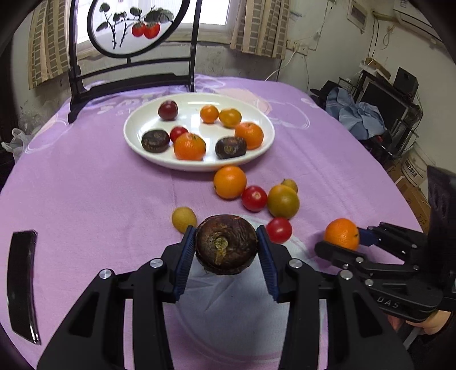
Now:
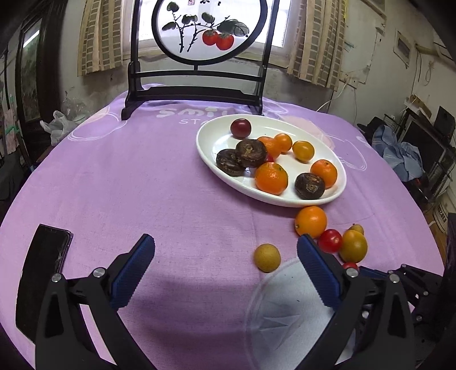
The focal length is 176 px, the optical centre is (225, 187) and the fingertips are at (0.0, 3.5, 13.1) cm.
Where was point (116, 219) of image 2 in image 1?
[66, 209]
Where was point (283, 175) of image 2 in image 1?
[197, 142]
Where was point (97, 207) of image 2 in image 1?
[52, 204]
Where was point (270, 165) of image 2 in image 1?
[185, 136]
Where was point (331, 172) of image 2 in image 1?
[254, 132]
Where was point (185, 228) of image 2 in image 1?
[115, 204]
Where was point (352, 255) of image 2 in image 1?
[280, 210]
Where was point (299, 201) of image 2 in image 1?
[215, 163]
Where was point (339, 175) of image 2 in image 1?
[266, 134]
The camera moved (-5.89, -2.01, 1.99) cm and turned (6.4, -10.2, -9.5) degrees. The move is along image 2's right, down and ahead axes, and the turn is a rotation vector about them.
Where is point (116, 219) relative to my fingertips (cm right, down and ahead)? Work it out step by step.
Same point in image 1: (66, 209)
Lens distortion: too large to triangulate
Estimated depth ≈ 17.2 cm
Right of the camera ≈ -12.5 cm
Down from the camera ≈ 3.7 cm
From the fingertips = (right, down, depth) − fingertips = (-12.5, 3.7, 17.2) − (0.0, 3.5, 13.1) = (-12.5, 0.2, 4.1) cm
Would the fingertips close on that exact spot? no
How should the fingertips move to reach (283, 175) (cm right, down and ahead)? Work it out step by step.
Same point in image 1: (197, 142)
Lens distortion: too large to triangulate
Estimated depth ≈ 20.9 cm
Right of the camera ≈ 7.2 cm
Down from the camera ≈ -1.5 cm
From the fingertips = (right, down, depth) − fingertips = (7.2, -1.5, 20.9) − (0.0, 3.5, 13.1) = (7.2, -5.0, 7.8) cm
Would the fingertips close on that exact spot? no
